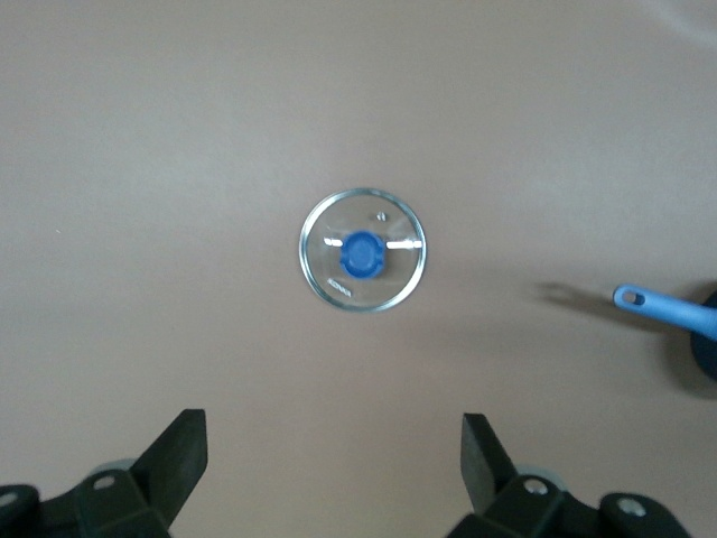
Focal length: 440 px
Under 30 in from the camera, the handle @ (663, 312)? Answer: Yes
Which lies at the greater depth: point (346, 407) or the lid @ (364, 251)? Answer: point (346, 407)
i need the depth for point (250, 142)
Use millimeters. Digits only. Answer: 586
